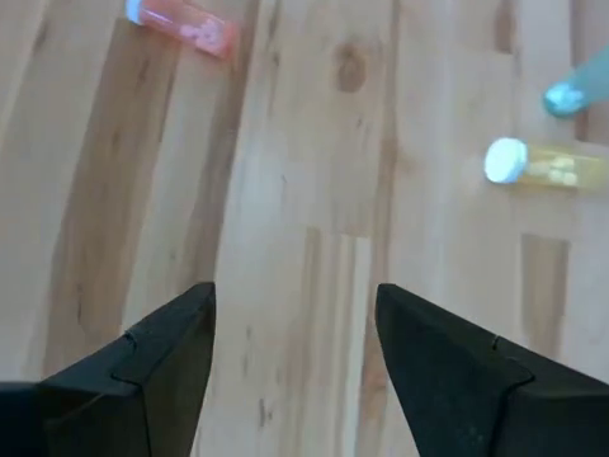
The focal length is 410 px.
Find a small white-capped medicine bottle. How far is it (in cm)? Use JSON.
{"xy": [519, 163], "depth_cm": 23.4}
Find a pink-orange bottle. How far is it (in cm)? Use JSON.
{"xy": [180, 19], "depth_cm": 25.5}
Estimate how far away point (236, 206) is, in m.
0.233
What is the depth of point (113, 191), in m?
0.228
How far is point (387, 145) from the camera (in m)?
0.252
